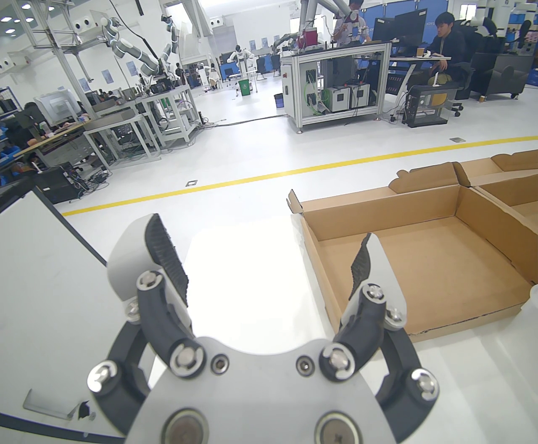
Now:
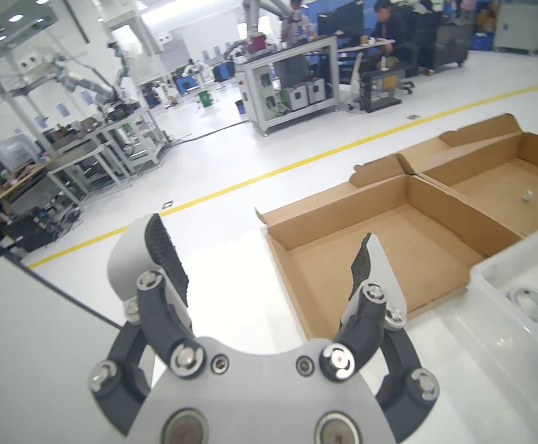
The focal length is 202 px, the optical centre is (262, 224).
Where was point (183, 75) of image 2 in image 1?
[228, 60]
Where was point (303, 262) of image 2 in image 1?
[334, 255]
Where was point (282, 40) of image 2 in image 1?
[333, 40]
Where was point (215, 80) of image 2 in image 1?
[257, 71]
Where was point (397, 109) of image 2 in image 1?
[441, 129]
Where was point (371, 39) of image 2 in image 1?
[427, 53]
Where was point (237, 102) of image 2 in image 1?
[276, 95]
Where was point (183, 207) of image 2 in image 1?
[208, 188]
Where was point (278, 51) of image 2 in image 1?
[329, 49]
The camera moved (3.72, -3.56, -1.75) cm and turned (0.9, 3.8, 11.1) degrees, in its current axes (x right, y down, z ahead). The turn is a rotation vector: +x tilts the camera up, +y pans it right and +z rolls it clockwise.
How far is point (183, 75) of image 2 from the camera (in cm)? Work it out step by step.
In image 1: (228, 60)
Lens distortion: too large to triangulate
Estimated depth ≈ 622.9 cm
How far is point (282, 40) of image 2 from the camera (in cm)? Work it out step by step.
In image 1: (333, 40)
Lens distortion: too large to triangulate
Estimated depth ≈ 280.4 cm
